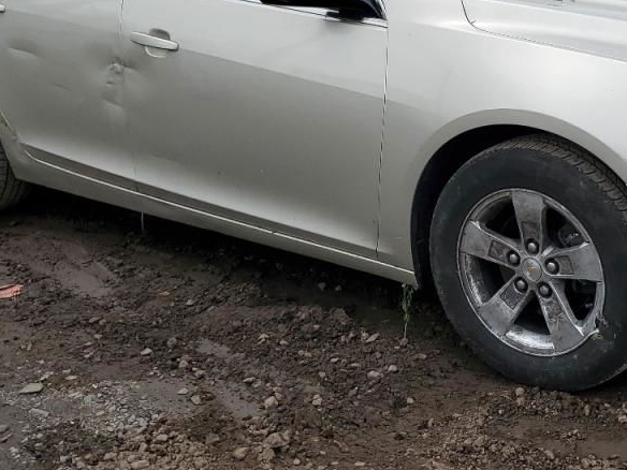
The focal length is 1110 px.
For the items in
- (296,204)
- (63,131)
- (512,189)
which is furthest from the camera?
(63,131)

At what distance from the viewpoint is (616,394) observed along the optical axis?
10.8 feet

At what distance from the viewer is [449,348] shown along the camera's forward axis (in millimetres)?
3737

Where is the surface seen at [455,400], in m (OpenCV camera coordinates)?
(0.43, 0.50, 3.39)

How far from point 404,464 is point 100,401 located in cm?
102

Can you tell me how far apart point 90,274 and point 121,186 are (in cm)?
45

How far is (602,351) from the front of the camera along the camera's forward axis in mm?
3113

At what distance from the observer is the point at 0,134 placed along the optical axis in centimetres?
490

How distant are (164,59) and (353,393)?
140 centimetres

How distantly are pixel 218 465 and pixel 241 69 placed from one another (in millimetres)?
1341

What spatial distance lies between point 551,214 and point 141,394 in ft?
4.59

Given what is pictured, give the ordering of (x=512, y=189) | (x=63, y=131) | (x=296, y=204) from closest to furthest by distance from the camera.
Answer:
1. (x=512, y=189)
2. (x=296, y=204)
3. (x=63, y=131)

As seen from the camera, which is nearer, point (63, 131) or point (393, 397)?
point (393, 397)

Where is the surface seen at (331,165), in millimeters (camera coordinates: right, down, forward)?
(58, -224, 3600)

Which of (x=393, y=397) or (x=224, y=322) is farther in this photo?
(x=224, y=322)

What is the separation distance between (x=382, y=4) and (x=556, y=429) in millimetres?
1402

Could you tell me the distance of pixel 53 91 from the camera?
14.8 ft

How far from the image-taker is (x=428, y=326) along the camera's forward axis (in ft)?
12.8

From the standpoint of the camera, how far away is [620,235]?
2.93 metres

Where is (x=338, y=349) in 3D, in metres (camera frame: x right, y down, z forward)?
(0.09, 0.38, 3.80)

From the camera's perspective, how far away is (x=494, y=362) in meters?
3.40

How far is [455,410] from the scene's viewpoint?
3335mm
